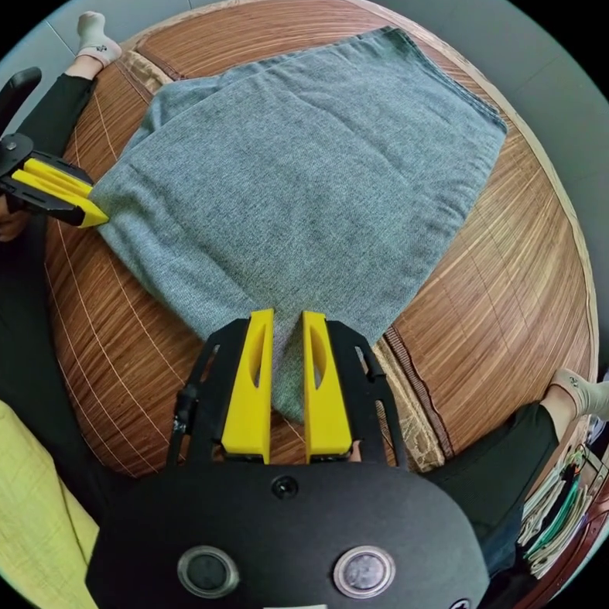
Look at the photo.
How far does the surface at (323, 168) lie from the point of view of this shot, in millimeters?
Around 160 mm.
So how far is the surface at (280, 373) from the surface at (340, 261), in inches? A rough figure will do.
roughly 4 in
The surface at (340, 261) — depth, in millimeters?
Close to 156 mm.
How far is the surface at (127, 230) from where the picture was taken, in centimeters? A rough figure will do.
Around 13 cm.
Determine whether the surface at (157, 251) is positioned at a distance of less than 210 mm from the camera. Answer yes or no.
Yes.
